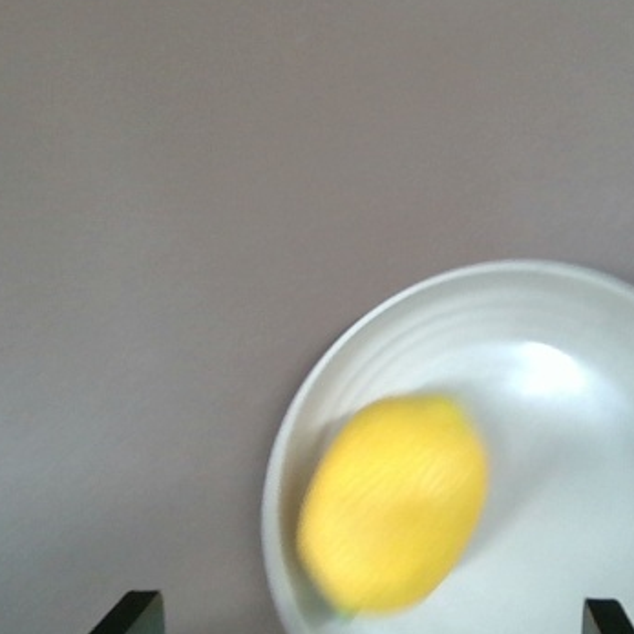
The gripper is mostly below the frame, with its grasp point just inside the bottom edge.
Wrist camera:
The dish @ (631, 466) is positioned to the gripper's right.
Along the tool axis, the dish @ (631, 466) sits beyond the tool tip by 13 cm.
